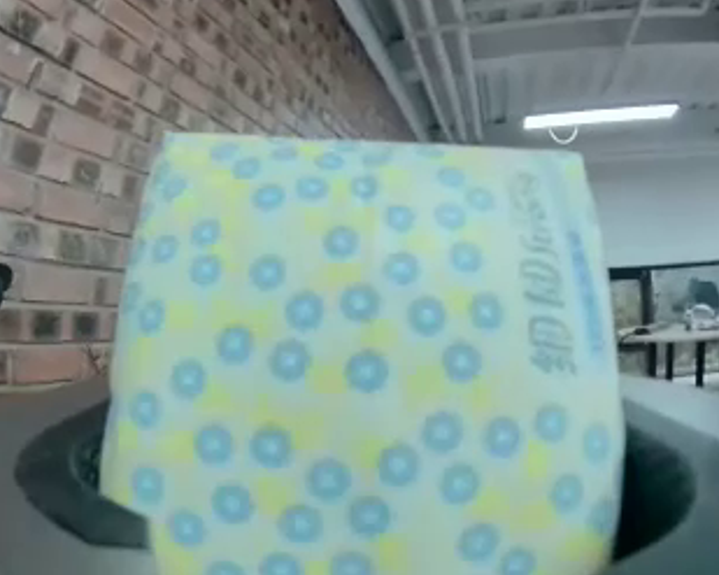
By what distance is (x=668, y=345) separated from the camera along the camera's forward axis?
2.506 metres

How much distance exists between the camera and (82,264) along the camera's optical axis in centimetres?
48.3

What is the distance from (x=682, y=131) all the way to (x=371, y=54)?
2827 mm

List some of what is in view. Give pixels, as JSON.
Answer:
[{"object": "dotted pack", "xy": [361, 429]}]

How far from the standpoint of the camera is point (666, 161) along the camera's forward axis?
2514mm

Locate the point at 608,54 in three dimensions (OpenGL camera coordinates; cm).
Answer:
(173.9, 149.5, -173.1)

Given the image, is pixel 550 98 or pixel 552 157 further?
pixel 550 98

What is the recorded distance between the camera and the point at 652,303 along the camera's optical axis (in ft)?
9.209

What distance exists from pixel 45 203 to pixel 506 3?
7.310 ft

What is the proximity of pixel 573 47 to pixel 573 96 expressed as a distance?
868 millimetres

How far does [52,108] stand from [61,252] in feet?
0.730

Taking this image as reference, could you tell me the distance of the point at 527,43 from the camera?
170.4 cm

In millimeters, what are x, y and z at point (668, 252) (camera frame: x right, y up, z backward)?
(2843, 170, -2616)

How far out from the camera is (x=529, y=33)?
1678 millimetres

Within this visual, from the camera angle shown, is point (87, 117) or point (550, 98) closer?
point (87, 117)

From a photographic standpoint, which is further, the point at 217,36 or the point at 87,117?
the point at 217,36

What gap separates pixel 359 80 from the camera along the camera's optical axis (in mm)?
1471

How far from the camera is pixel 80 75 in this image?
1.333 feet
